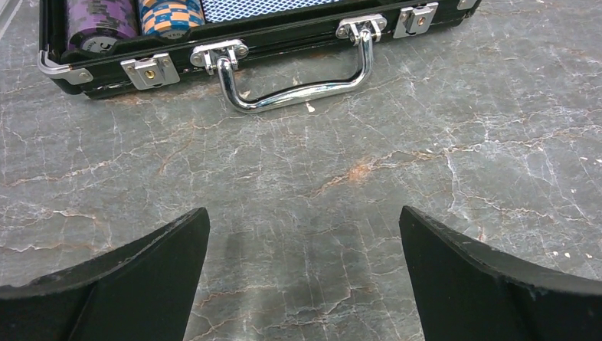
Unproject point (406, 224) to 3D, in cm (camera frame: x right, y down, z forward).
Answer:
(4.6, 2.3, 14.3)

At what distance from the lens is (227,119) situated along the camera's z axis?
226mm

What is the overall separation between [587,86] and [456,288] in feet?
0.828

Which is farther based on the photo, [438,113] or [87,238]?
[438,113]

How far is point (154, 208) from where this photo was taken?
20.0 centimetres

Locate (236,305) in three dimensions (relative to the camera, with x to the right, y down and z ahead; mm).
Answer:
(-35, 73, 179)

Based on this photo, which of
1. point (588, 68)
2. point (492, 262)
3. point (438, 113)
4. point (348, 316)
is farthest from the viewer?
point (588, 68)

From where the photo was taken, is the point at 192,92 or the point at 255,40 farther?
the point at 192,92

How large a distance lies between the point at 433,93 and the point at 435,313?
17.5 cm

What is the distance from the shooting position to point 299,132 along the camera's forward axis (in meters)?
0.224

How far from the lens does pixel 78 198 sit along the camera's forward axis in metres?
0.201

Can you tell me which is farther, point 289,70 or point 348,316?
point 289,70

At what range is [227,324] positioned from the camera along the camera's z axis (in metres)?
0.175

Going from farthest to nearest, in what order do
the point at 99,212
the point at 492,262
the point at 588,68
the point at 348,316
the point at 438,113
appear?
the point at 588,68
the point at 438,113
the point at 99,212
the point at 348,316
the point at 492,262

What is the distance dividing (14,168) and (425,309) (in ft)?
0.806

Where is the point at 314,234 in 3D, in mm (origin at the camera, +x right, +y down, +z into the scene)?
(8, 38, 196)

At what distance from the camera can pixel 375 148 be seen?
0.724 feet

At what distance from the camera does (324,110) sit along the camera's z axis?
9.11 inches

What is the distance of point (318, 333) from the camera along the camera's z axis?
0.570ft

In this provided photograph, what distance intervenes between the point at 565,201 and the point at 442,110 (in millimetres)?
98

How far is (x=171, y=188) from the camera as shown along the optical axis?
205 millimetres

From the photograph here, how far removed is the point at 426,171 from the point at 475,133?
49 millimetres

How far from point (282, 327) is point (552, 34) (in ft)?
1.010
